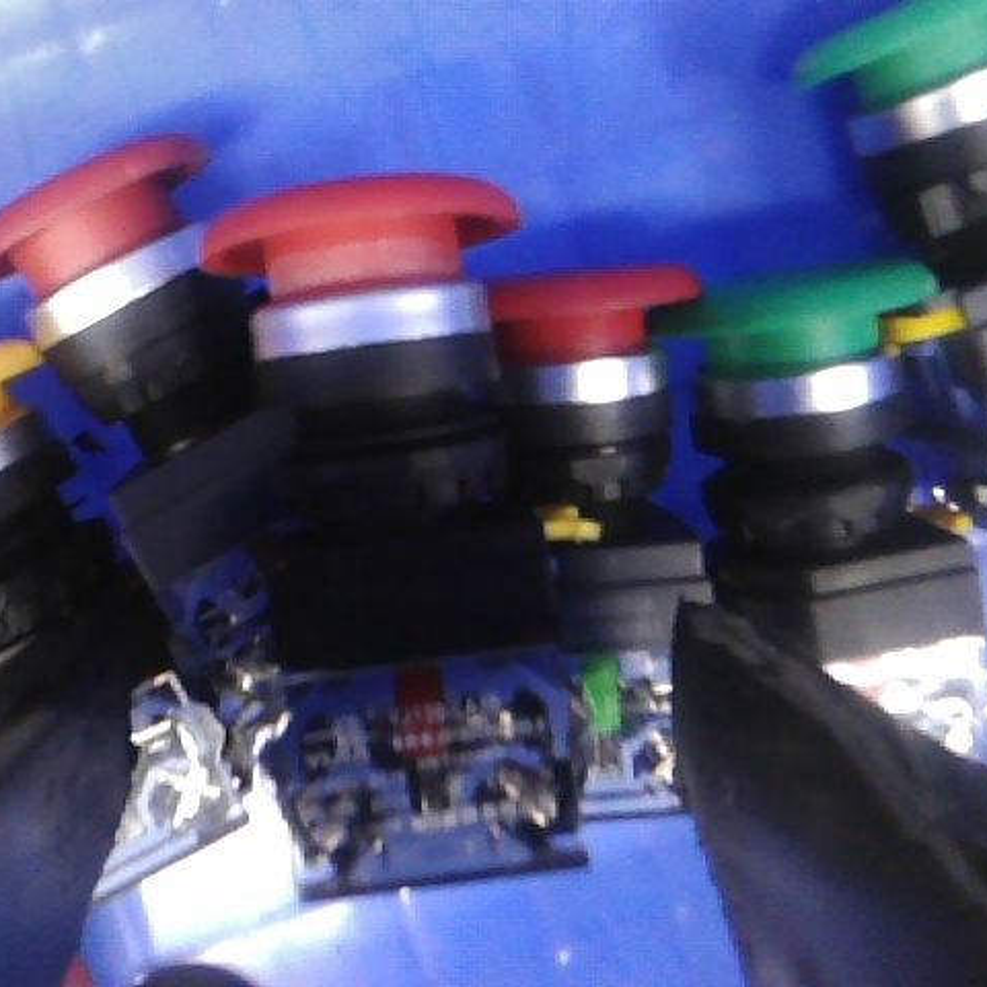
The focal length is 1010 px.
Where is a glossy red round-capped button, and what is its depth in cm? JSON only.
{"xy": [107, 206], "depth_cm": 13.0}
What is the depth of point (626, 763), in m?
0.141
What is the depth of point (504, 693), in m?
0.110
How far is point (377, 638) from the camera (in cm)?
11.0
